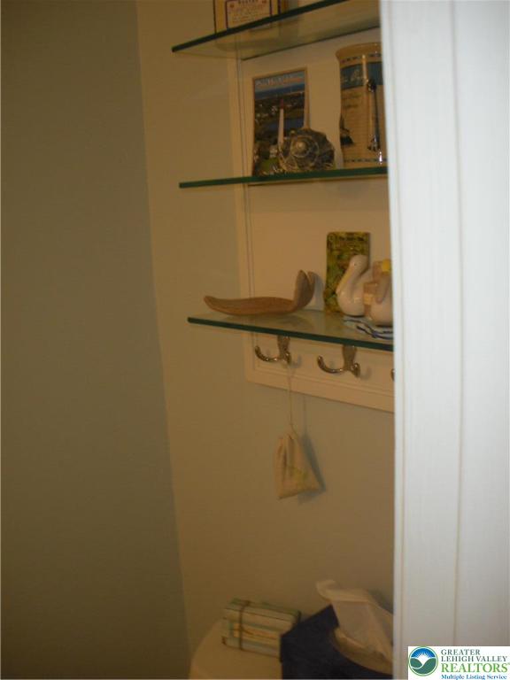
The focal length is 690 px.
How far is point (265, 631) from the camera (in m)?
1.232
